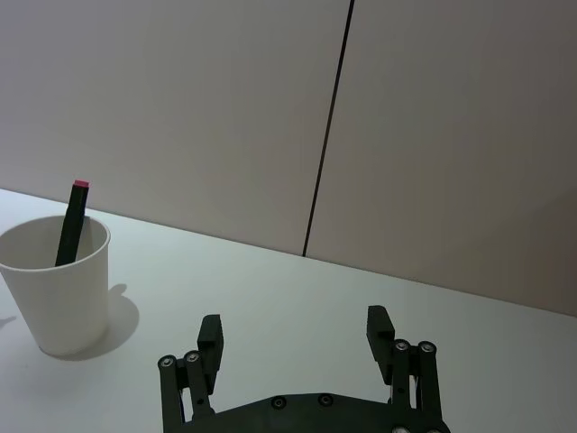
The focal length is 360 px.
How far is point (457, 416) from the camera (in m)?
0.350
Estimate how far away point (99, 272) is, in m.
0.320
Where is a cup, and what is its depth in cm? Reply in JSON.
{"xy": [59, 298], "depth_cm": 29.9}
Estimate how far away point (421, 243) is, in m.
0.487
